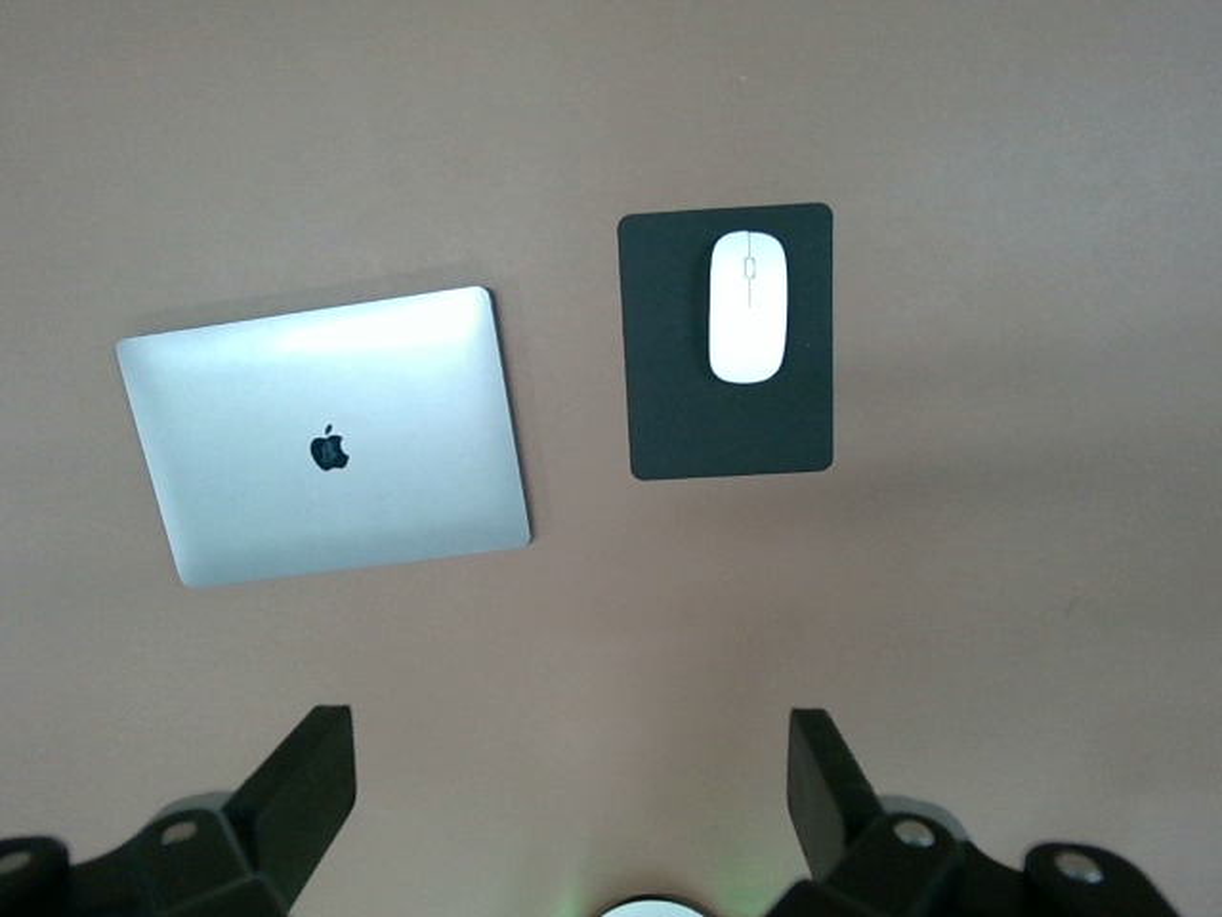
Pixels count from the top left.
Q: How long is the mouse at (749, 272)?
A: 11.2 cm
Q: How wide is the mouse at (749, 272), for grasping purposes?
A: 5.9 cm
